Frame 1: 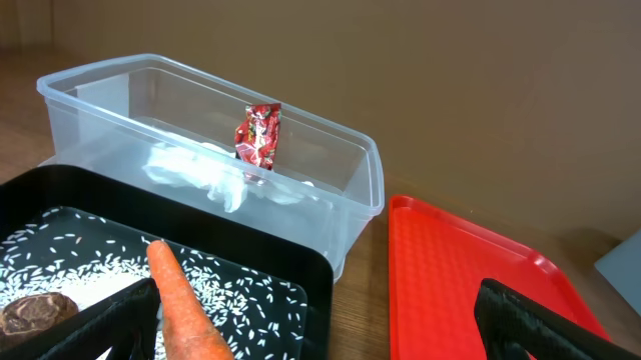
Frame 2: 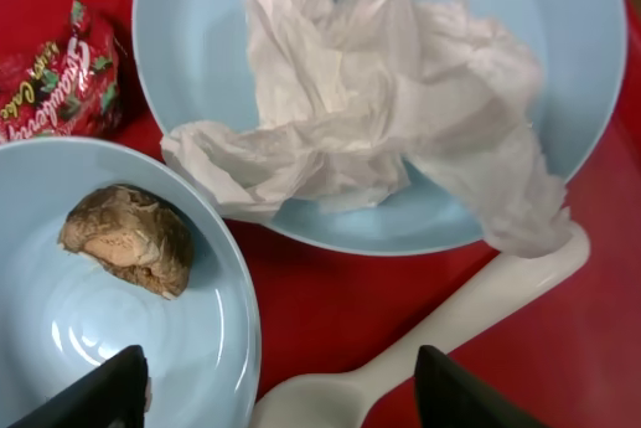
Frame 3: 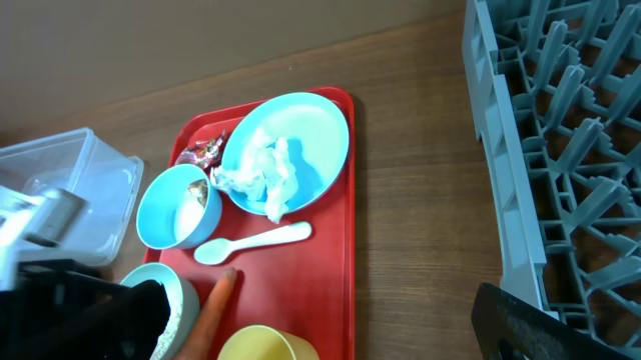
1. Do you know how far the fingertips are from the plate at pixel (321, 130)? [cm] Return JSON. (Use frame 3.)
{"value_cm": 35.4}
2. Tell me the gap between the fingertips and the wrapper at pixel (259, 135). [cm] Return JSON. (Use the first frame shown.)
{"value_cm": 33.7}
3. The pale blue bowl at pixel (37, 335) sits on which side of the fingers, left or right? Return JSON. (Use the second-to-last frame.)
{"value": "left"}
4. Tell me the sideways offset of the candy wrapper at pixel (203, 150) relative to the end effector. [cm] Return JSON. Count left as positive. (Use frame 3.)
{"left_cm": 17.7}
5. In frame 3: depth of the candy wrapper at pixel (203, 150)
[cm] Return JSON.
{"value_cm": 49.7}
